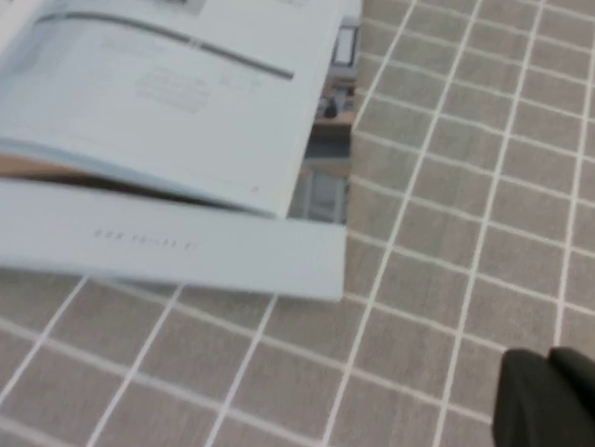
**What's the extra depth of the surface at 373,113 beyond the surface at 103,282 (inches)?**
3.7

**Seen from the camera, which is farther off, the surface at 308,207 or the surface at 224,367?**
surface at 308,207

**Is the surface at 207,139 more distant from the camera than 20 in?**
No.

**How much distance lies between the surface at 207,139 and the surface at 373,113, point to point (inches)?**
4.7

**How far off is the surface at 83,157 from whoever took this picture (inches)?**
13.4

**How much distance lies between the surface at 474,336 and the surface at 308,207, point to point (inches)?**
4.5

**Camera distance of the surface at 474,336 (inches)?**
12.7

